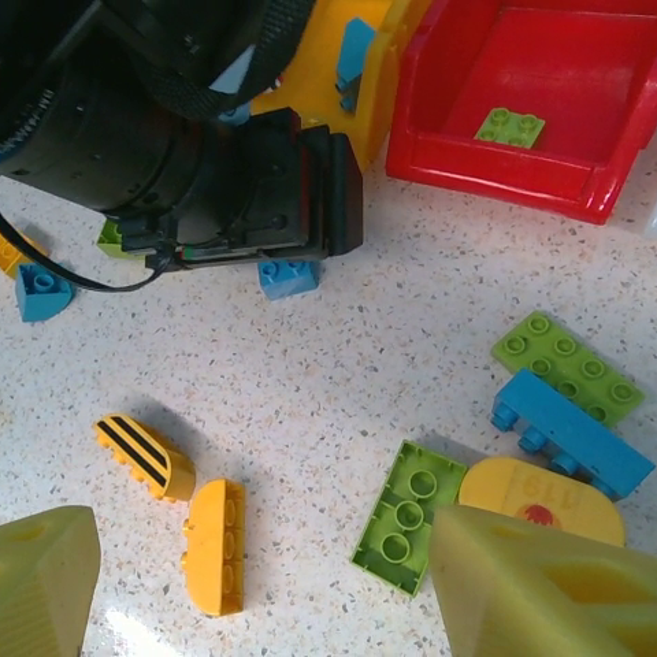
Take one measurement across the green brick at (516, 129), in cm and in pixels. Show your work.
Real size ≈ 3.1 cm
Opposite edges: (484, 122), (538, 135)
Size in pixels = sqrt((538 - 484)^2 + (135 - 122)^2) = 56 px
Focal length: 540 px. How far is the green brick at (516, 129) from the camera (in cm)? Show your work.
Depth = focal length * real size / size in pixels = 540 * 3.1 / 56 = 29.9 cm
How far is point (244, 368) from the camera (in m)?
0.327
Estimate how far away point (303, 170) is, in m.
0.229
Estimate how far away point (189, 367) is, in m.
0.340
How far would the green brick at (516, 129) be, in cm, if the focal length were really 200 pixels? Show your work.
Depth = focal length * real size / size in pixels = 200 * 3.1 / 56 = 11.1 cm
